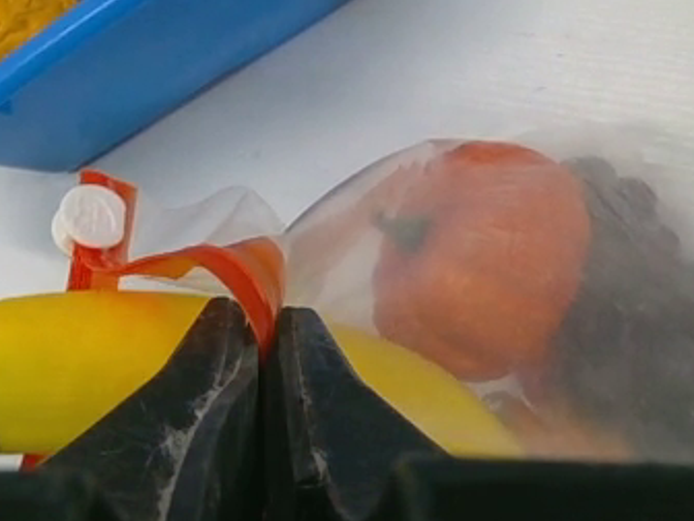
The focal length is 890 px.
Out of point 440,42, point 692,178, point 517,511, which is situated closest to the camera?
point 517,511

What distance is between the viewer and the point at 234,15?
1.382ft

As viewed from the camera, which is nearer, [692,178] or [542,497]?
[542,497]

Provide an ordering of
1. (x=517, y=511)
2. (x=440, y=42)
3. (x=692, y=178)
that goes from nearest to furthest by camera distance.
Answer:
(x=517, y=511) → (x=692, y=178) → (x=440, y=42)

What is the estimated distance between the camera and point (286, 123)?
1.515ft

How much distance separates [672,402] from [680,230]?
0.07 metres

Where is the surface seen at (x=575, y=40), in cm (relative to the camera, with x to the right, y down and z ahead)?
(10.0, -9.8, 39.8)

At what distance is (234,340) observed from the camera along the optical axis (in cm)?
12.5

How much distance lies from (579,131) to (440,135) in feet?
0.21

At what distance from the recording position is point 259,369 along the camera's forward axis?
0.398 ft

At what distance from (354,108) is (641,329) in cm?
17.4

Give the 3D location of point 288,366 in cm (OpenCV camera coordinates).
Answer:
(-0.8, 1.3, 11.2)

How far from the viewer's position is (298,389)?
0.332 feet

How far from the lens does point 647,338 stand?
1.169 feet

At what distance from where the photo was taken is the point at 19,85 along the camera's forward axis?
0.39 metres

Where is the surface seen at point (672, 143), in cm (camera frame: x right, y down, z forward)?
(13.1, -4.8, 37.1)

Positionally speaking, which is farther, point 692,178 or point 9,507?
point 692,178

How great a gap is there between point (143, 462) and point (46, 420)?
0.09 metres

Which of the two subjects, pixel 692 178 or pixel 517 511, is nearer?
pixel 517 511

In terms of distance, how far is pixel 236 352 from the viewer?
4.69 inches

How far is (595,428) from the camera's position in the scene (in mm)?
351

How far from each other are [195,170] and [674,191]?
24.5 cm

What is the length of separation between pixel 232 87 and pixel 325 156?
7.6 centimetres
